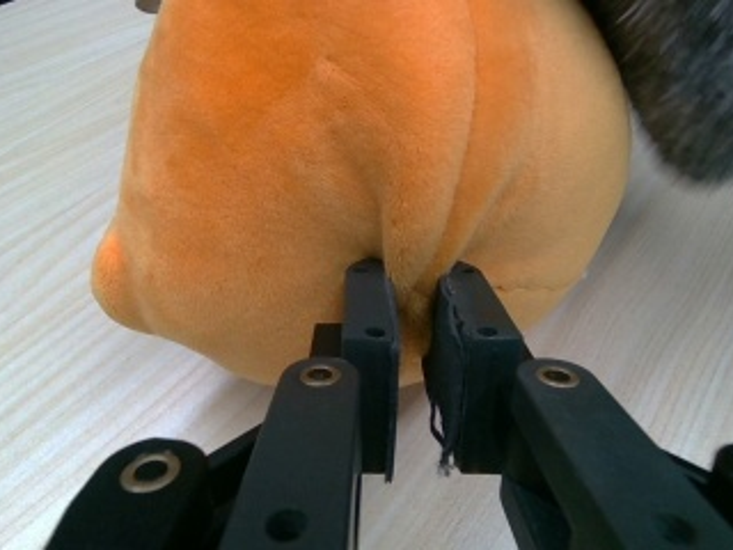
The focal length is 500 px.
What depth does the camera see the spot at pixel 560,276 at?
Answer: 132 mm
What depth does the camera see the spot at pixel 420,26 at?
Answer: 104 mm
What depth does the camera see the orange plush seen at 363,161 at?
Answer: 111 mm
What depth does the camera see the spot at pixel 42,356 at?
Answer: 168 mm
